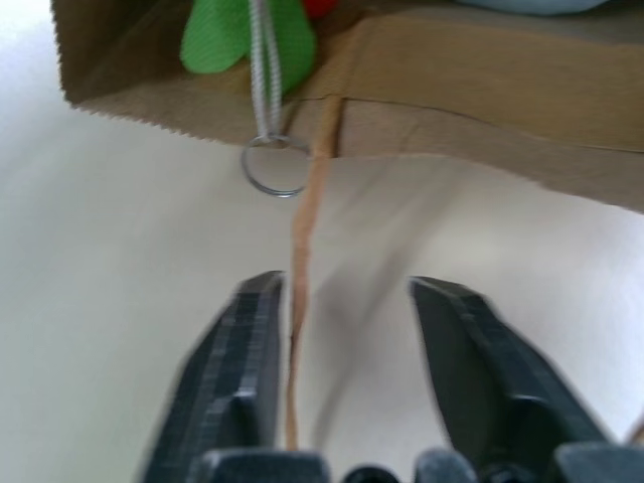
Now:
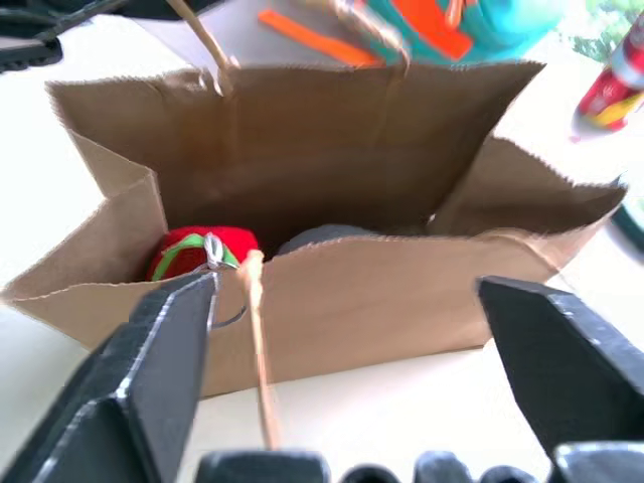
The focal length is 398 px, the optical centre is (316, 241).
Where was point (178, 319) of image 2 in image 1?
on the gripper
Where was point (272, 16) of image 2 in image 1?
out of view
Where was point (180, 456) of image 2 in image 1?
on the gripper
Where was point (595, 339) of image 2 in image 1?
on the gripper
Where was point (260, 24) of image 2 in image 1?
out of view
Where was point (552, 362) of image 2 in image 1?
on the gripper
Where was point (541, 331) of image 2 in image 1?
on the gripper
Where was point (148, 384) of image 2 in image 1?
on the gripper
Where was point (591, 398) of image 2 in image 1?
on the gripper
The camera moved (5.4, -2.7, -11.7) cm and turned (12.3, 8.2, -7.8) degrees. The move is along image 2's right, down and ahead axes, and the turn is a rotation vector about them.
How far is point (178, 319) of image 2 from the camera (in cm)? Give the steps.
In image 1: it moves with the camera, so can't triangulate
Depth by eye ≈ 7.7 cm
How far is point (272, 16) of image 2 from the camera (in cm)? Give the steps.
In image 1: out of view, so can't triangulate
Depth by eye ≈ 47.1 cm
